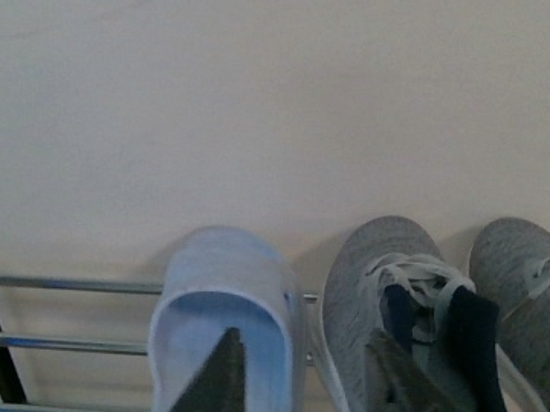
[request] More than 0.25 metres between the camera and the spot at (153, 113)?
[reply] Yes.
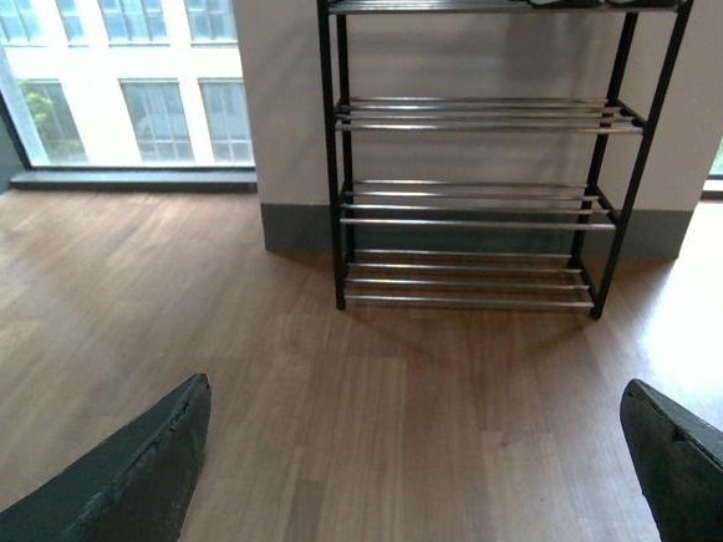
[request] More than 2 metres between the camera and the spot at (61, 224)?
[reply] No.
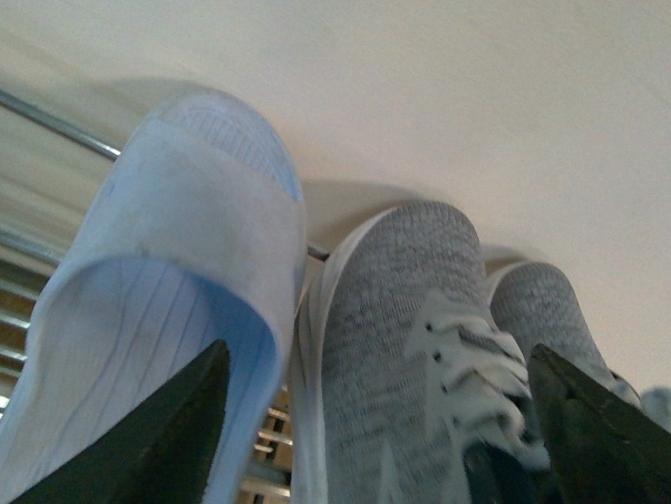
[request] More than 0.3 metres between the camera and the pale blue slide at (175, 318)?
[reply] No.
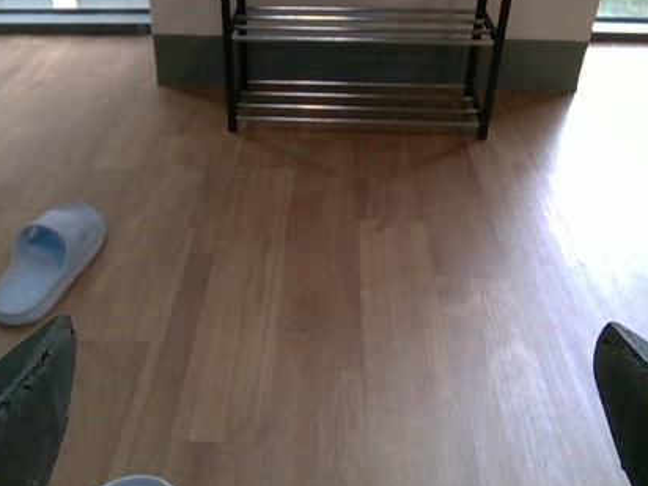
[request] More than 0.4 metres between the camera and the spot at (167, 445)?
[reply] Yes.
